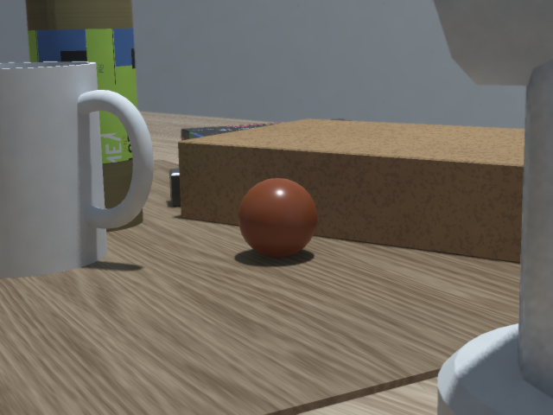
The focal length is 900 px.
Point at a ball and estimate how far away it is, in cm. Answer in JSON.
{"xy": [277, 218], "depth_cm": 43.3}
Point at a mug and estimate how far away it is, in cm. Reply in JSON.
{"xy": [60, 167], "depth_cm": 42.9}
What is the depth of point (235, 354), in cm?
32.1
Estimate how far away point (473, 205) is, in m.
0.441
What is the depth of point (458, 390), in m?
0.207
